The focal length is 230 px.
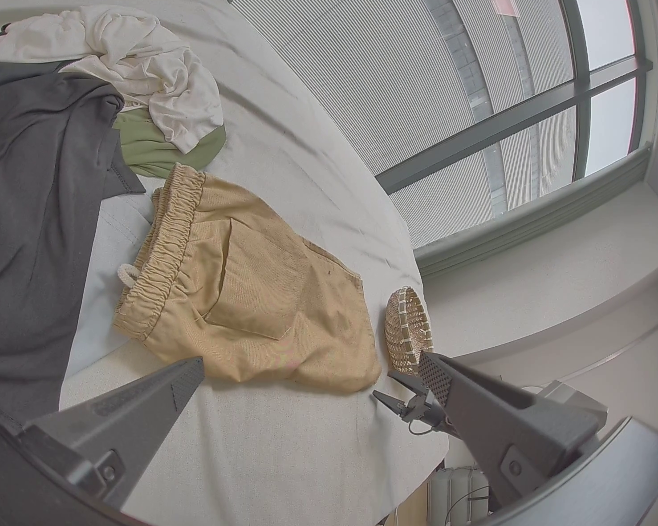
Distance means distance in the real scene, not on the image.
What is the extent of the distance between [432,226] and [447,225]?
133 millimetres

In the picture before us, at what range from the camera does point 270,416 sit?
0.251 meters

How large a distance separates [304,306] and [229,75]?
508 millimetres

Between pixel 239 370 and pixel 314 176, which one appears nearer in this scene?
pixel 239 370

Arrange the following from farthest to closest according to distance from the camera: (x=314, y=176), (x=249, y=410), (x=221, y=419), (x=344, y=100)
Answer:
(x=344, y=100) → (x=314, y=176) → (x=249, y=410) → (x=221, y=419)

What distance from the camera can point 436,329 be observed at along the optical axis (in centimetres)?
191.4

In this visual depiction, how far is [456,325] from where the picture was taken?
6.037 ft

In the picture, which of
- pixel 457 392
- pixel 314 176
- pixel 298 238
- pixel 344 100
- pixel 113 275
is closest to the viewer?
pixel 457 392

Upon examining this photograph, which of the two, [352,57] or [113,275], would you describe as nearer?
[113,275]

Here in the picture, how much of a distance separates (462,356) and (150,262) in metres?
2.196

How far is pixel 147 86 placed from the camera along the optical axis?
0.590 ft

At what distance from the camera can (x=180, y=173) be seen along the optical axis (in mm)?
176

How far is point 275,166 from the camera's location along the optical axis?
427 millimetres

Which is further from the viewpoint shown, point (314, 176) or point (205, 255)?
point (314, 176)

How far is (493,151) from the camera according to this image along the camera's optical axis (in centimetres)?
119.3

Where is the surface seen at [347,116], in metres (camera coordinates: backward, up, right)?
(-1.123, 0.800, 0.116)

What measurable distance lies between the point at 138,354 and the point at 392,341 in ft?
1.687

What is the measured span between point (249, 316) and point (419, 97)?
1.382 m

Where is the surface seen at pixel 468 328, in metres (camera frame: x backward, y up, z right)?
(-1.777, -0.558, 1.175)

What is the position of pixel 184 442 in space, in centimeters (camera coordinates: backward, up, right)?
(-15.9, -17.1, -12.8)

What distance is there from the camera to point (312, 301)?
370 millimetres

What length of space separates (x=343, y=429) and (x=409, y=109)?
142.7 cm

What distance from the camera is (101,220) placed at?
13.2 centimetres
